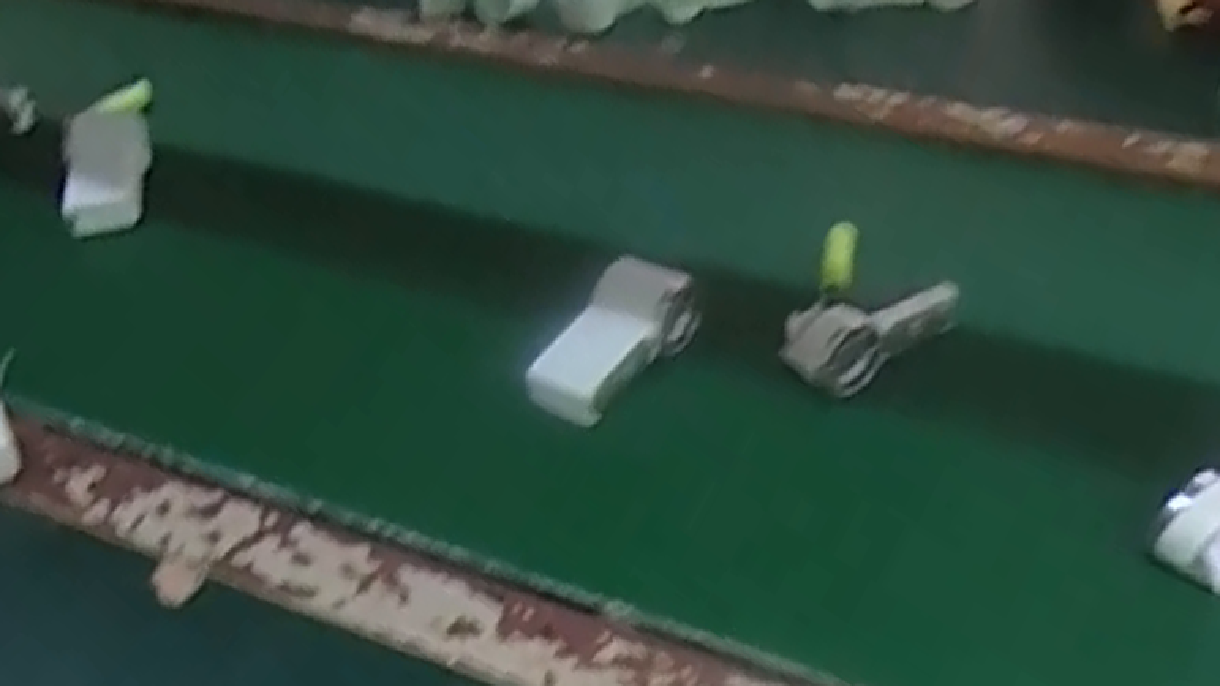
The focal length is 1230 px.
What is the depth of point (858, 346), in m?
0.599
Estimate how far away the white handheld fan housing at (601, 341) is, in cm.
61.8
